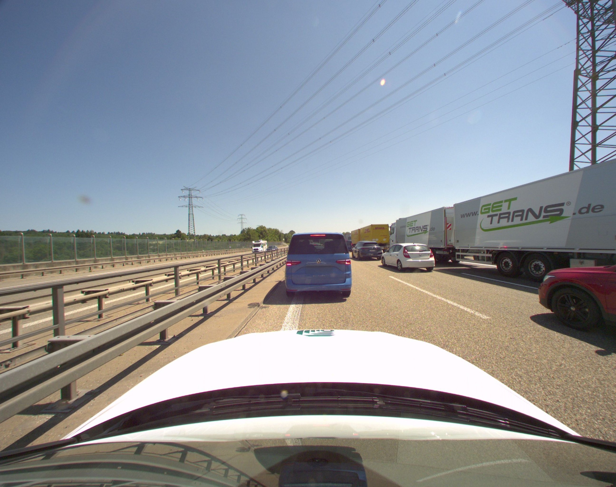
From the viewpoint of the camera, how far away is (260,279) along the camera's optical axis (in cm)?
967

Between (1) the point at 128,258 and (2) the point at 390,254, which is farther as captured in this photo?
(1) the point at 128,258

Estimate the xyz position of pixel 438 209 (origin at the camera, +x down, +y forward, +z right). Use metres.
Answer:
(-2.06, 14.86, 8.16)

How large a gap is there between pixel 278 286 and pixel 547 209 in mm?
9676

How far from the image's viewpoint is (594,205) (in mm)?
6612

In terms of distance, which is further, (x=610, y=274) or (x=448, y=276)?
(x=448, y=276)

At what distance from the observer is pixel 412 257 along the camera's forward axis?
38.8 feet

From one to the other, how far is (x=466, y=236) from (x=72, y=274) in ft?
102

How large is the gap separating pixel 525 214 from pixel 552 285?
234 inches

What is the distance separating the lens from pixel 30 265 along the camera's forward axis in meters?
19.2

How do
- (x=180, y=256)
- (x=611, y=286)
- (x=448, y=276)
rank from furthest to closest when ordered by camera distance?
1. (x=180, y=256)
2. (x=448, y=276)
3. (x=611, y=286)

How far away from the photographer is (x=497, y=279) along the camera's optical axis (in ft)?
29.6

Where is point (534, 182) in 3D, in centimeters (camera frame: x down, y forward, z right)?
(-211, 832, 803)

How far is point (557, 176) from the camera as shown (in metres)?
7.54

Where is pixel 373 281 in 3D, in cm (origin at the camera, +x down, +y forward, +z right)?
(153, 918, 243)

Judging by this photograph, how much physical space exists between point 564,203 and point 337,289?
315 inches

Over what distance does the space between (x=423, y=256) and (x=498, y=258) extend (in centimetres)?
302

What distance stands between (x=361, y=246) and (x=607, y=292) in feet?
53.7

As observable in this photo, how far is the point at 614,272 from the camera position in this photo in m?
3.48

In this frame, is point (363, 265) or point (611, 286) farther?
point (363, 265)

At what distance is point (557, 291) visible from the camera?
4233mm

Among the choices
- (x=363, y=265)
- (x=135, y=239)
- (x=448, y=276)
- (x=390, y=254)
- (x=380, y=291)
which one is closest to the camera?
(x=380, y=291)

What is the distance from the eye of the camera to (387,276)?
10.4m
